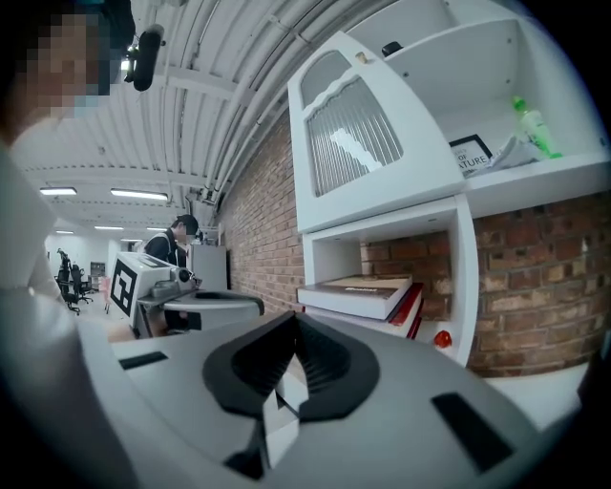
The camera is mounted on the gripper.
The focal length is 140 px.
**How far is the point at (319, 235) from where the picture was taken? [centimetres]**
29.4 centimetres or so.

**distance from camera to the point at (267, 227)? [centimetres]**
Close to 115.1 centimetres.

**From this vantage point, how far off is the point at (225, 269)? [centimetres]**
208.4 centimetres, roughly.

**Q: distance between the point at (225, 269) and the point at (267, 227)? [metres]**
Just about 1.387 metres.

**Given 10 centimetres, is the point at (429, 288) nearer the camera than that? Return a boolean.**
false

